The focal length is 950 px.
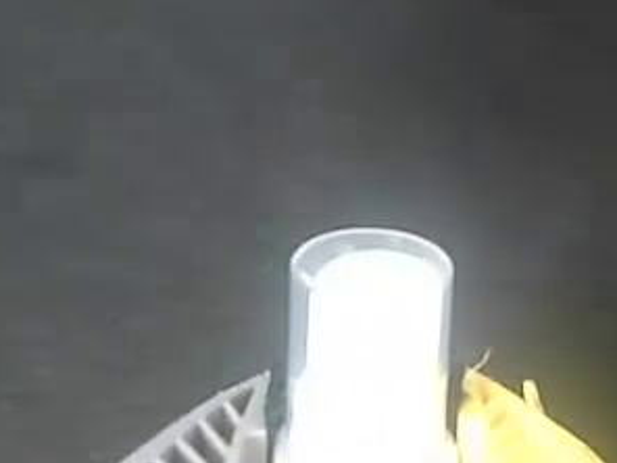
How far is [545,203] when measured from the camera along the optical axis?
0.611 ft

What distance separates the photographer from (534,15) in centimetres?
17.9

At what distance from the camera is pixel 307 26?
18.6cm

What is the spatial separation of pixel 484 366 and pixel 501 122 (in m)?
0.052

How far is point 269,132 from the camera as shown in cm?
19.2

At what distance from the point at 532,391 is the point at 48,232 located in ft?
0.349

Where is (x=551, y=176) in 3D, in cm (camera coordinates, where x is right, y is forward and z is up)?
(4.8, 18.5, 1.1)

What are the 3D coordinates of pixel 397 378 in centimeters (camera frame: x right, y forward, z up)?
(1.1, 12.0, -1.9)

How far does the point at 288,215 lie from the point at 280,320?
22 mm

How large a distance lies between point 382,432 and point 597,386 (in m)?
0.090

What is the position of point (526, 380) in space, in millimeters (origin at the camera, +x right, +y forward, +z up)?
(46, 197, -32)

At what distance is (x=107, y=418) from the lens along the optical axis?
21.0 centimetres

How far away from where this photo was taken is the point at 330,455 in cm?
12.2

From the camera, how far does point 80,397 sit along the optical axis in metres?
0.210

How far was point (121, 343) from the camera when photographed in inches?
8.11

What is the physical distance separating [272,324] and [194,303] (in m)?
0.017

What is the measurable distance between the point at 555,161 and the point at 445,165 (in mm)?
22

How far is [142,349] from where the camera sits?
0.205 m
